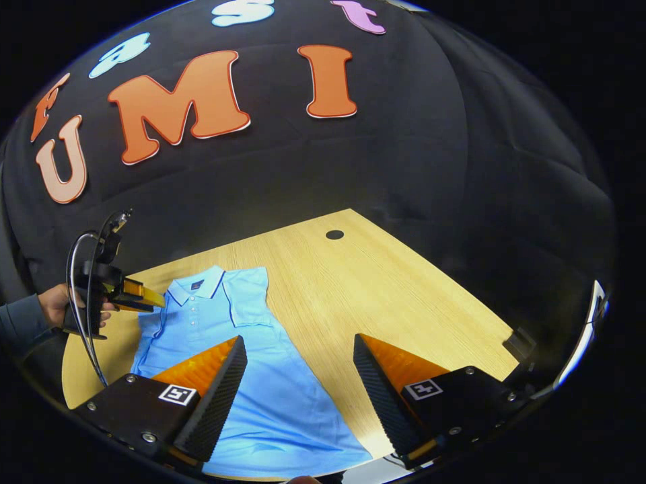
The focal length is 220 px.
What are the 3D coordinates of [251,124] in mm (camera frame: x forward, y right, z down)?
(433, -162, -327)

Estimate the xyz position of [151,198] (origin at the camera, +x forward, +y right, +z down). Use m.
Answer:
(0.431, -0.447, -0.138)

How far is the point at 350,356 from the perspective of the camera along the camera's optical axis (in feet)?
0.98

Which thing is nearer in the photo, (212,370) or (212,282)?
(212,370)

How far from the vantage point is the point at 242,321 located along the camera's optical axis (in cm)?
36.0

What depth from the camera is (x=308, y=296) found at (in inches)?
16.86

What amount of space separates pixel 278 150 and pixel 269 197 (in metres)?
0.15

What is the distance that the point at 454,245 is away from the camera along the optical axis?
77.9cm

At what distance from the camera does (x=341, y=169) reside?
0.62 metres

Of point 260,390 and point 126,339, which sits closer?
point 260,390

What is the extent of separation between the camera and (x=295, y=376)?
10.69 inches

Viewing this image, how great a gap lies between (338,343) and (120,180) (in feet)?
2.19

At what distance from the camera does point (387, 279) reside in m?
0.45

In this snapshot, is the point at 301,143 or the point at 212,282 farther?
the point at 301,143

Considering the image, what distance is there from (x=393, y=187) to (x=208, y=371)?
29.25 inches

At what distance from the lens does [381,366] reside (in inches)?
3.81

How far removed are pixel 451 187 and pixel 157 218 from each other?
0.94 metres

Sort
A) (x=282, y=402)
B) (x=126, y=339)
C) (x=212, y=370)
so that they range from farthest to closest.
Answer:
(x=126, y=339)
(x=282, y=402)
(x=212, y=370)

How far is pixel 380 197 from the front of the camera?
29.28 inches

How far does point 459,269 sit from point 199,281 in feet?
3.28

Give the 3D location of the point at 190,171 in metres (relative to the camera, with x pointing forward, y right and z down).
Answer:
(0.440, -0.324, -0.207)

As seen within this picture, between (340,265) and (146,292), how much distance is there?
0.42m

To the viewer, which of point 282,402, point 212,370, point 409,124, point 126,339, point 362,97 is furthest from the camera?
point 409,124
